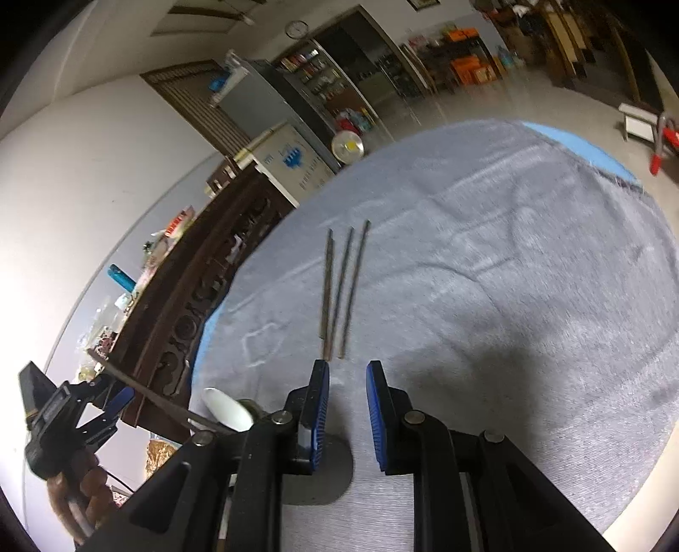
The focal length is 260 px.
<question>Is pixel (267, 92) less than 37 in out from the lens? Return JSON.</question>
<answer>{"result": false}</answer>
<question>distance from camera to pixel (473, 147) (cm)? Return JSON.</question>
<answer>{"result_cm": 37.7}</answer>
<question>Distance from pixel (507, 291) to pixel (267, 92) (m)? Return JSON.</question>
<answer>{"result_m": 3.062}</answer>
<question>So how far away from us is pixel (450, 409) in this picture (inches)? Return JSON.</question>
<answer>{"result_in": 7.2}</answer>
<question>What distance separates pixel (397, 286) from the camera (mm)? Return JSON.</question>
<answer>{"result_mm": 298}</answer>
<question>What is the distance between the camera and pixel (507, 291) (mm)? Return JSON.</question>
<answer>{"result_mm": 206}</answer>
